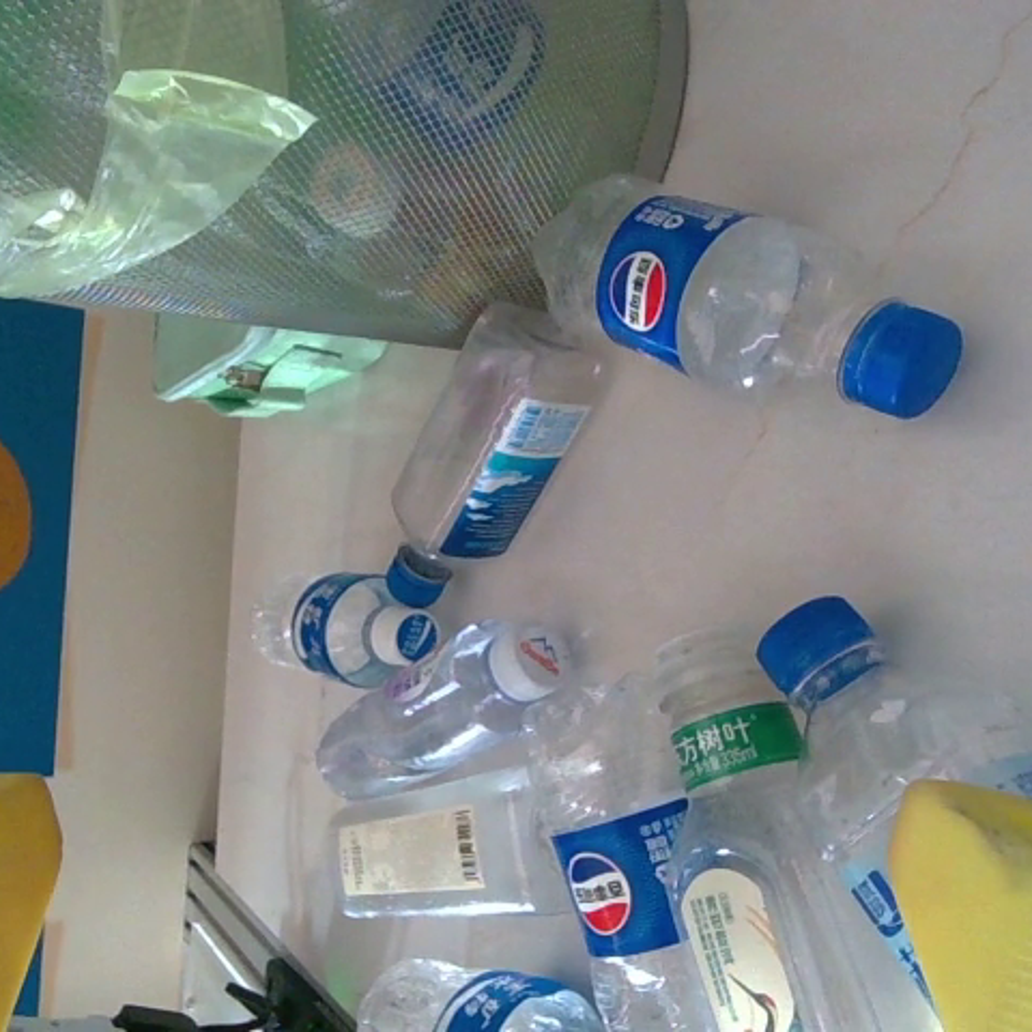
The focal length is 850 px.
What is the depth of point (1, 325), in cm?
70.3
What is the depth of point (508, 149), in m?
0.314
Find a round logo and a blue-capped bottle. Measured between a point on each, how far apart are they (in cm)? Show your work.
Round logo: pixel (603, 893), depth ≈ 28.0 cm
Blue-capped bottle: pixel (751, 302), depth ≈ 25.2 cm
Gap in the image plane ≈ 19.4 cm
Depth gap = 28.0 − 25.2 = 2.8 cm
Straight-line distance = √(gap in the image plane² + depth gap²) = √(19.4² + 2.8²) = 19.6 cm
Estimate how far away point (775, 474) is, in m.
0.303
